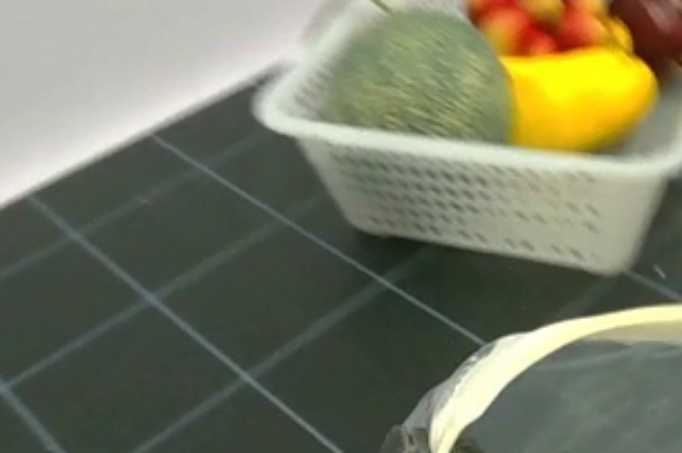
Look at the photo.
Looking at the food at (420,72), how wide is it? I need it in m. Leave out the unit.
0.104
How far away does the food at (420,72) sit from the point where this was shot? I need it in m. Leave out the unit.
0.496
